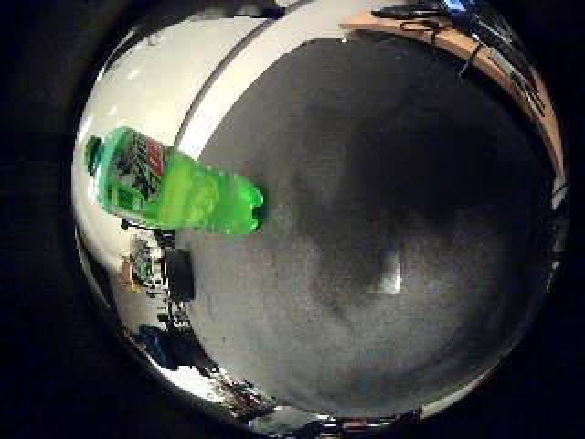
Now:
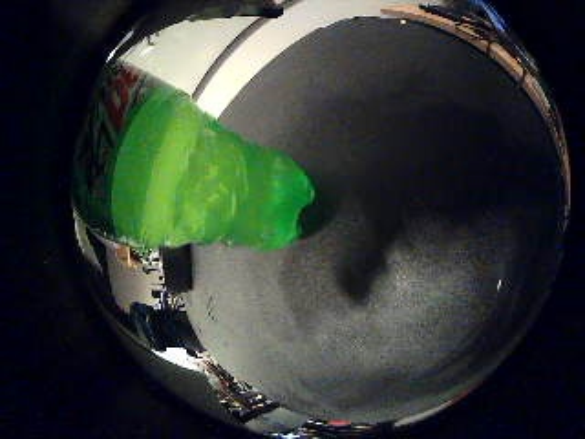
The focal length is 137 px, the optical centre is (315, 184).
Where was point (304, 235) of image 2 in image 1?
[259, 226]
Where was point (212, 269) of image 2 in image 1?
[208, 270]
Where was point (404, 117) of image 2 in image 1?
[315, 138]
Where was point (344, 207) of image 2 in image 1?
[278, 205]
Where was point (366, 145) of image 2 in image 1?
[291, 162]
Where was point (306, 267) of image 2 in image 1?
[260, 248]
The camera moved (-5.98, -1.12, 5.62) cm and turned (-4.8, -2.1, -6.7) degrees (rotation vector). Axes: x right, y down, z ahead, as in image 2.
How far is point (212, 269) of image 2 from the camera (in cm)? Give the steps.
Same point in image 1: (208, 270)
Lens distortion: too large to triangulate
Depth by eye ≈ 17.2 cm
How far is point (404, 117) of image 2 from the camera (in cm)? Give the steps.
Same point in image 1: (315, 138)
Lens distortion: too large to triangulate
Depth by eye ≈ 9.3 cm
